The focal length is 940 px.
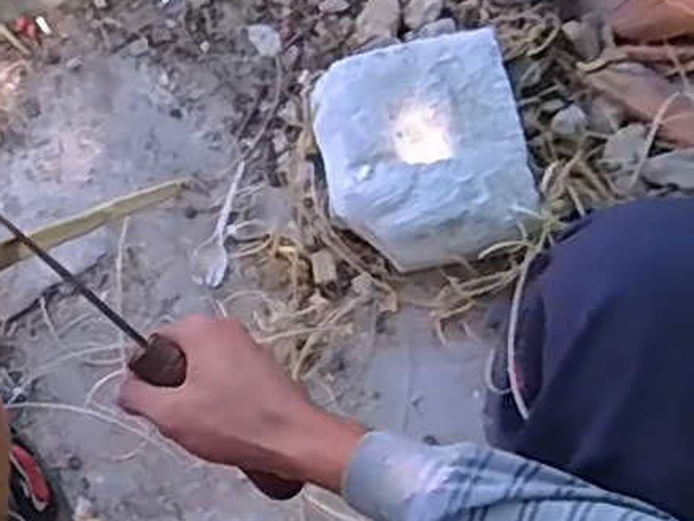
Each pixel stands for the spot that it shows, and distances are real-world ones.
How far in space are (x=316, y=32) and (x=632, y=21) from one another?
361 millimetres

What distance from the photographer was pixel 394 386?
3.418 feet

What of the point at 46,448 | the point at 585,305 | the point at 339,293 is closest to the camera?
the point at 585,305

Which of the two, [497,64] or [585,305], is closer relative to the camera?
[585,305]

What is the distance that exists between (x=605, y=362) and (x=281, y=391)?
0.17 m

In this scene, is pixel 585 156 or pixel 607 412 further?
pixel 585 156

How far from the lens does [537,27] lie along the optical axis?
3.719 feet

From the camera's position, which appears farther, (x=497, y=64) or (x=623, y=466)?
(x=497, y=64)

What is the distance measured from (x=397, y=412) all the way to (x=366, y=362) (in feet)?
0.21

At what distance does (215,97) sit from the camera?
3.667 feet

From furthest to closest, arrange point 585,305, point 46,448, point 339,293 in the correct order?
point 339,293 → point 46,448 → point 585,305

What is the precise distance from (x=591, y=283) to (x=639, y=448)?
0.09 metres

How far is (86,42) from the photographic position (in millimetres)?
1117

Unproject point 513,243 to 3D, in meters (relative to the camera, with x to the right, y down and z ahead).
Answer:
(0.165, -0.015, 1.012)

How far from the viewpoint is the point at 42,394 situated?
95.8 centimetres

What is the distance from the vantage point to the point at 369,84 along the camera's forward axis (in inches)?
40.81

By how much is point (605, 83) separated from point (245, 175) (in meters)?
0.42

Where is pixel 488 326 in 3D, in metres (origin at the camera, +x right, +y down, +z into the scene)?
(0.146, 0.072, 1.047)

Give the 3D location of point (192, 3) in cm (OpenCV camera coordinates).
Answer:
(-19.0, -31.2, 115.2)

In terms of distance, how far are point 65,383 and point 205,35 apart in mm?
458

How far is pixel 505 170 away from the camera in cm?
102.6

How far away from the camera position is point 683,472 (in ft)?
1.72

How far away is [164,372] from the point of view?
529 mm
